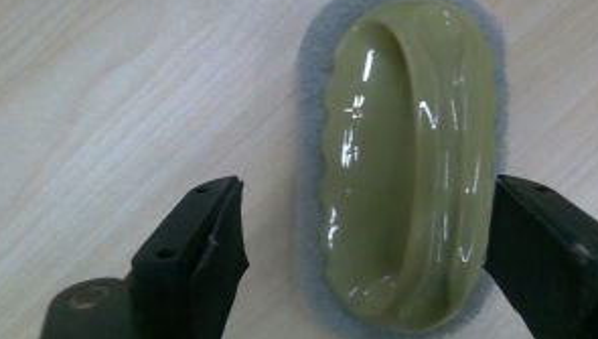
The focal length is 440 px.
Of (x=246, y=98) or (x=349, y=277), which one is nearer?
(x=349, y=277)

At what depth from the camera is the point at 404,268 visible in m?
0.133

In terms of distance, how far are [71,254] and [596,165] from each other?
0.228 meters

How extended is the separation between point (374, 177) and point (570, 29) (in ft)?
0.392

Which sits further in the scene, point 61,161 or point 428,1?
point 61,161

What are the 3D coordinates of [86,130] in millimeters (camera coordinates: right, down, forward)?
(-81, -15, 172)

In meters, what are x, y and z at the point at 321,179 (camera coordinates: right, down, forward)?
(0.008, 0.004, 0.156)

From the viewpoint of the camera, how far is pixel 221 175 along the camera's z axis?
0.584 ft

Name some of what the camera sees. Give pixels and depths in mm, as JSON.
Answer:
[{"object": "olive scrubbing sponge", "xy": [402, 161], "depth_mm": 140}]

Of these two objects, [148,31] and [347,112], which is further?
[148,31]

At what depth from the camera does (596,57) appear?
0.613 feet

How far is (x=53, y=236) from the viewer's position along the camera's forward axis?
175 millimetres

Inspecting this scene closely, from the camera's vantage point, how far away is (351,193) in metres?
0.148

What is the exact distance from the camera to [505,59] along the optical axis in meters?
0.181

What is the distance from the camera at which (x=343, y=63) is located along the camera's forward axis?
0.149 m

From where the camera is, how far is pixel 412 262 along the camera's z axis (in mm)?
130

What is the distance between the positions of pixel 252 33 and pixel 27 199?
0.351ft

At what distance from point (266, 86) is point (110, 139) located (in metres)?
0.063
